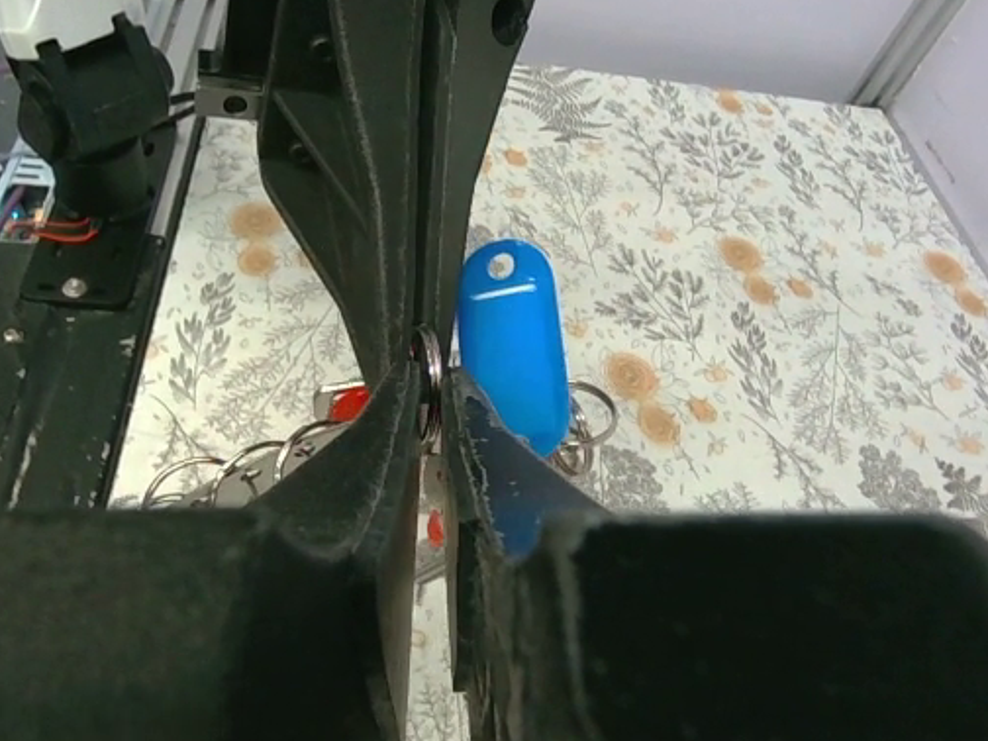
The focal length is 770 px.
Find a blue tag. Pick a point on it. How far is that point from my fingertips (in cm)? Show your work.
Where the fingertips would meet: at (430, 385), depth ≈ 14.9 cm
Blue tag: at (508, 298), depth ≈ 15.2 cm
Forward = object depth - fingertip depth = 15.2 - 14.9 = 0.3 cm
Right of the fingertips ≈ 1.5 cm
Down from the fingertips ≈ -1.7 cm
Distance = √(forward² + right² + down²) = √(0.3² + 1.5² + (-1.7)²) = 2.3 cm
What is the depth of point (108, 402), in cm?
47.5
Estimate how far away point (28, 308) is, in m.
0.505
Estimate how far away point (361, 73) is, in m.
0.149
